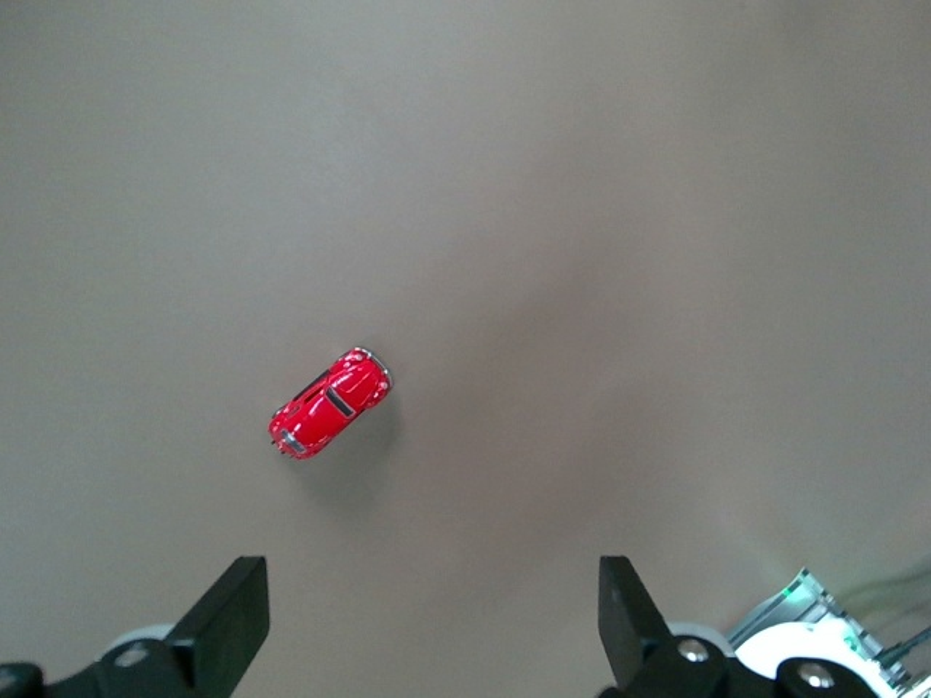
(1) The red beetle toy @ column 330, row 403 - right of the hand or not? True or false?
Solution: false
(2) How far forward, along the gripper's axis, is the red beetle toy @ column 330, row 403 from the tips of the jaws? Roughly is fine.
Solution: Estimated 11 in.
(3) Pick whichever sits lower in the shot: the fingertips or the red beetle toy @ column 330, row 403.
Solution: In the shot, the fingertips appear lower than the red beetle toy @ column 330, row 403.
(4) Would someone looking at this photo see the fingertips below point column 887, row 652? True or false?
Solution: False.
